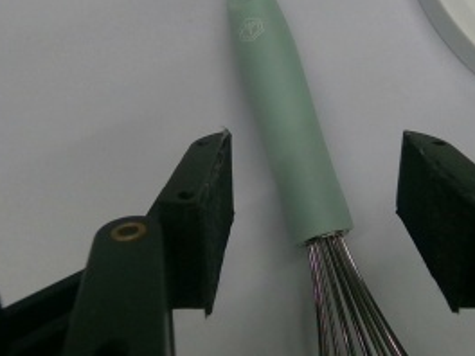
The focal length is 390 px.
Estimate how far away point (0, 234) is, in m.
0.152
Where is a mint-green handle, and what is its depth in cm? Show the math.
Pixel: (265, 47)
Endpoints: (254, 108), (309, 91)
Size in the image = √((309 − 254)² + (108 − 91)²) = 58 px
True size ≈ 2.2 cm
Depth = focal length × true size ÷ size in the image = 390 × 2.2 ÷ 58 = 14.8 cm
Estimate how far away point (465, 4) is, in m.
0.175
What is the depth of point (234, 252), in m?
0.150
